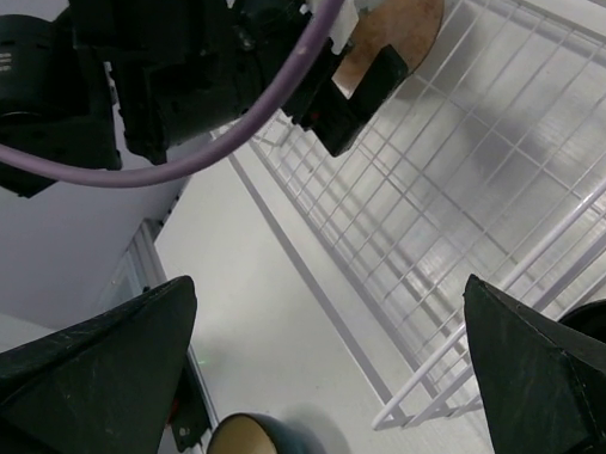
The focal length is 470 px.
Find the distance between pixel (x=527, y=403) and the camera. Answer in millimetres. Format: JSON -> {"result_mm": 93}
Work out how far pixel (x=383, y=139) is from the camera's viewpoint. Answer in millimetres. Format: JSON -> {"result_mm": 479}
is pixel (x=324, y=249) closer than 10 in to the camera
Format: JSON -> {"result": false}
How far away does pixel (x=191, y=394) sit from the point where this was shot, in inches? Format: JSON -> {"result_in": 24.8}
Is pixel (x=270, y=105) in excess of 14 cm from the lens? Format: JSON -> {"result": true}
